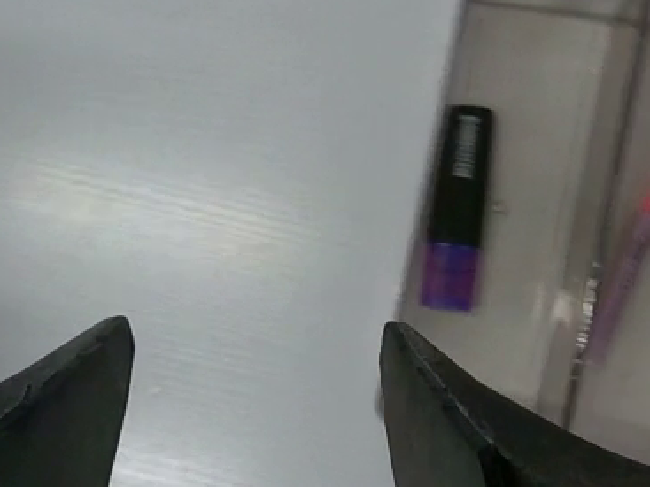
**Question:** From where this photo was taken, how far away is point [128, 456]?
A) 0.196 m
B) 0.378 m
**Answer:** B

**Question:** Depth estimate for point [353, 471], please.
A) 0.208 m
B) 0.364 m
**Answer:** B

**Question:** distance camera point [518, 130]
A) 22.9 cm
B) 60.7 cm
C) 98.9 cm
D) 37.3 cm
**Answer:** D

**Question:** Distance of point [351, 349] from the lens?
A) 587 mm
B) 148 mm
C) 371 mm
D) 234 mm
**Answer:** C

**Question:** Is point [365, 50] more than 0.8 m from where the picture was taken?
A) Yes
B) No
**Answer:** B

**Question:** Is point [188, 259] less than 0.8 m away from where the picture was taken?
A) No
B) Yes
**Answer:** B

